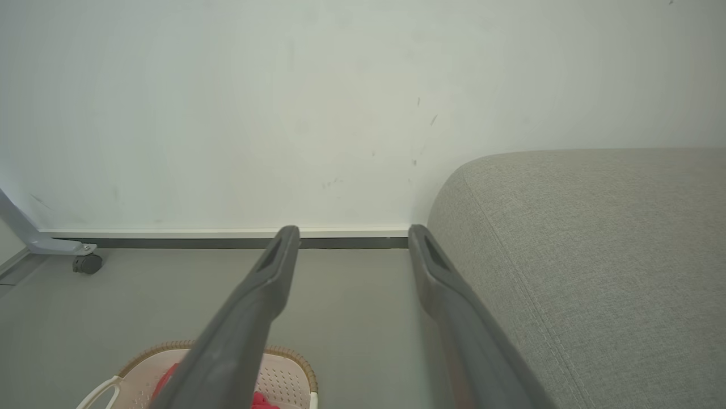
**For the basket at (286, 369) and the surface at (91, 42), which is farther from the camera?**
the surface at (91, 42)

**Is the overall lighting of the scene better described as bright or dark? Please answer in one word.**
Bright

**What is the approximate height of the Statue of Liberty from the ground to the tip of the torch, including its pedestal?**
About 93 metres

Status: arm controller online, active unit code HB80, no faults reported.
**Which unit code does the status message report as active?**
Unit code HB80

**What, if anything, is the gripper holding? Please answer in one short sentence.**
The gripper is not holding anything.

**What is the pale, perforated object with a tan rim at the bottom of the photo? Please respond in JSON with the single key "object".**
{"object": "basket"}

